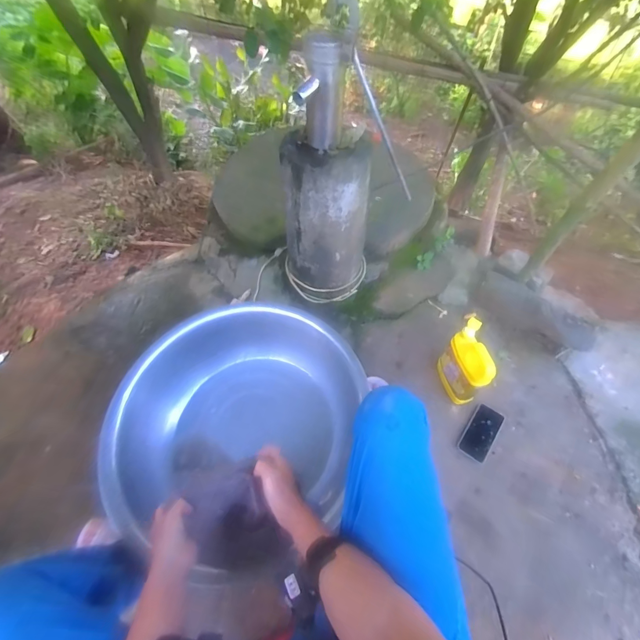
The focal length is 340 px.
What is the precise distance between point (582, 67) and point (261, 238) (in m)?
2.094

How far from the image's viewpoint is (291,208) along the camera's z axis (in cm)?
90.0

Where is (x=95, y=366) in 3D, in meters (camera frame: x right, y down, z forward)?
(-0.720, 0.148, 1.105)

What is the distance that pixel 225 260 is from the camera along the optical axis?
1.266 m

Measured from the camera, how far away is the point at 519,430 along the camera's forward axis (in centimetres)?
94.8

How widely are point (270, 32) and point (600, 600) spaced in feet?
6.507

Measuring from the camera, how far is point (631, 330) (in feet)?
3.591

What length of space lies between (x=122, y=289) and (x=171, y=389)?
2.032 feet

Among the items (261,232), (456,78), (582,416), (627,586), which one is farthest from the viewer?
(456,78)

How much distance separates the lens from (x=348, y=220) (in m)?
0.903

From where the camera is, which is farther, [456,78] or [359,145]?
[456,78]

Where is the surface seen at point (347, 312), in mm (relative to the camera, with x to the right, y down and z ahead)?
(94, -28, 1158)

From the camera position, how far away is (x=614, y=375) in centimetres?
101.1

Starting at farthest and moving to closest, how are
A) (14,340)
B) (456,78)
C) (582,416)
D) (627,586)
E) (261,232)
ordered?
(456,78) > (14,340) > (261,232) > (582,416) > (627,586)

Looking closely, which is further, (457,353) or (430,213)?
(430,213)

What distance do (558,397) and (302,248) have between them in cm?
87.2

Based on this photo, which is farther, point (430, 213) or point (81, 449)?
point (430, 213)

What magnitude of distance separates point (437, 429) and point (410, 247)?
620 millimetres

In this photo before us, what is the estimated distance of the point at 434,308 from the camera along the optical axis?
1.153 meters

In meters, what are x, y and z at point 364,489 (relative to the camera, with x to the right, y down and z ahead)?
(0.063, 0.239, 0.483)

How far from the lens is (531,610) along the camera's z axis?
74.9 centimetres

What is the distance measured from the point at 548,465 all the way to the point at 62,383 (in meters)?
1.447

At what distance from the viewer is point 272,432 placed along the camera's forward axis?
1015mm
